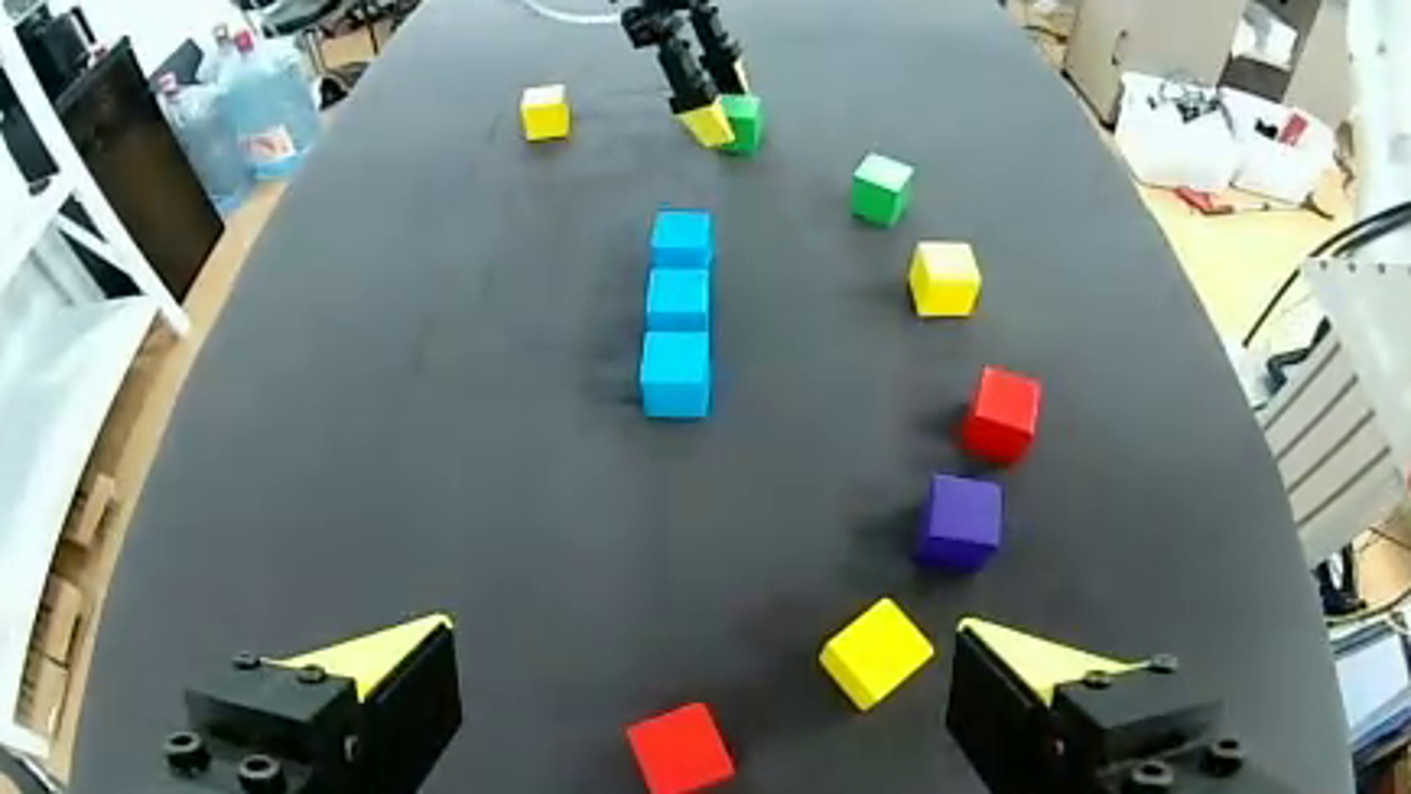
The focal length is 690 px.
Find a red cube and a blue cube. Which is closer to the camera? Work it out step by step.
Red cube: at (681, 753), depth ≈ 21.7 cm
Blue cube: at (674, 356), depth ≈ 32.2 cm
Depths: 21.7 < 32.2
Closer to the camera: red cube
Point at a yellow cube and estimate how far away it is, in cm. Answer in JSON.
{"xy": [876, 649], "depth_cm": 23.6}
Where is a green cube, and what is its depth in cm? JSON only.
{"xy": [882, 177], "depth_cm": 39.8}
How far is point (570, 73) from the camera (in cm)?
55.2
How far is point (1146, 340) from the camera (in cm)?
35.4
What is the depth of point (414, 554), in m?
0.29
